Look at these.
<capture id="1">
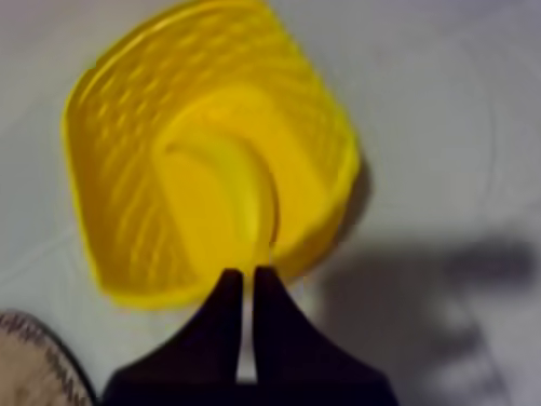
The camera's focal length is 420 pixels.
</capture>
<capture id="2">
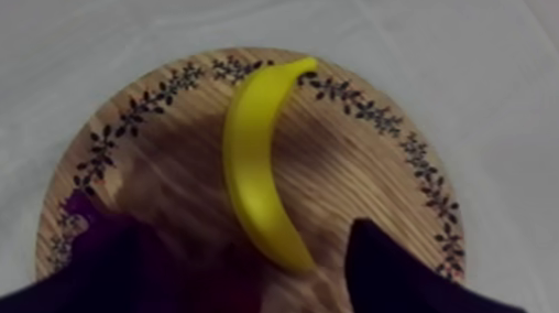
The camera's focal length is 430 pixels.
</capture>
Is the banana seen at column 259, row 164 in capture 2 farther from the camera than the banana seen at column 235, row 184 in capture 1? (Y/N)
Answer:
N
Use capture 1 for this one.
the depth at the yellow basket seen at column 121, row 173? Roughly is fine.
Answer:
about 33 cm
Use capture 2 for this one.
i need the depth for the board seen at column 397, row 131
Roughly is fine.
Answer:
about 31 cm
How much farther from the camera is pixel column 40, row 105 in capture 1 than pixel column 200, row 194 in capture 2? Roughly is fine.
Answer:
18 cm
